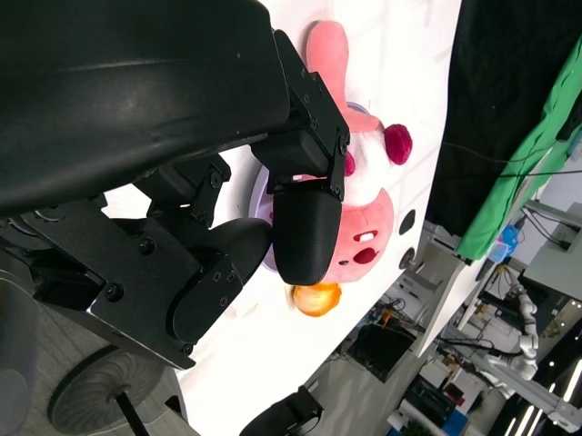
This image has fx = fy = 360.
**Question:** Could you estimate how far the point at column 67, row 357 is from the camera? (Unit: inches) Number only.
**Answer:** 43.0

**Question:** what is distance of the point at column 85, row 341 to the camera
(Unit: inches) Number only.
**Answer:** 44.1

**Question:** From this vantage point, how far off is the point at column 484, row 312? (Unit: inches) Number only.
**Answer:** 176.7

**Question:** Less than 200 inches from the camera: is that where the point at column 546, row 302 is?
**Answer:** Yes.

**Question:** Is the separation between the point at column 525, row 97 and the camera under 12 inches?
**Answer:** No.

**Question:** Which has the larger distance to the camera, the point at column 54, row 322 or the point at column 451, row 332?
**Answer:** point at column 451, row 332

